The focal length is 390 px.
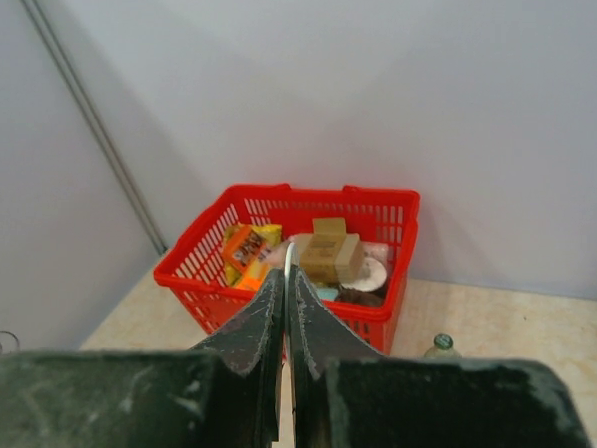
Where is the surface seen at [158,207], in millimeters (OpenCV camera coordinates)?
(-405, -48, 1131)

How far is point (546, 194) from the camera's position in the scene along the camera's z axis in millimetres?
690

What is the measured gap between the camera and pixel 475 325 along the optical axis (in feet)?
2.557

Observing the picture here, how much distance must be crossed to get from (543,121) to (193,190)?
2.588 feet

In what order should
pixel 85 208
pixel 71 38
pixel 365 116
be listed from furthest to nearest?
pixel 85 208 > pixel 71 38 > pixel 365 116

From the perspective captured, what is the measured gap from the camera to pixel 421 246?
0.862 meters

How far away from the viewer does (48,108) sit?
0.889 meters

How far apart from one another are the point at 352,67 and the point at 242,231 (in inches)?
17.40

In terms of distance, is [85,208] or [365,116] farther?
[85,208]

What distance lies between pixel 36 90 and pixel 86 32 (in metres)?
0.172

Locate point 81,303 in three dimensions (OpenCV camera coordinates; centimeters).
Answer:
(-56.1, 20.6, 100.5)

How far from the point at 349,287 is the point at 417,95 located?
37.7 cm

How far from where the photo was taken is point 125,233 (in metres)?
1.117

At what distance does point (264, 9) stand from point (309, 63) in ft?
0.390

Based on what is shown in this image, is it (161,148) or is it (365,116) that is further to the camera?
(161,148)

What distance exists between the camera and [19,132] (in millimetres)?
838

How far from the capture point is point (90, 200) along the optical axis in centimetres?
100.7

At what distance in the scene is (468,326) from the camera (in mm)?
780

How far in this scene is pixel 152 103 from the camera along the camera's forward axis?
2.958 feet

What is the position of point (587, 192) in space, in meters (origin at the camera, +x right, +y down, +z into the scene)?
(0.493, -0.054, 0.662)

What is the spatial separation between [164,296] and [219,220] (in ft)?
0.980

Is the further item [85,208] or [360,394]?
[85,208]

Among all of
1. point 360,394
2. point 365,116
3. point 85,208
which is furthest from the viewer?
point 85,208
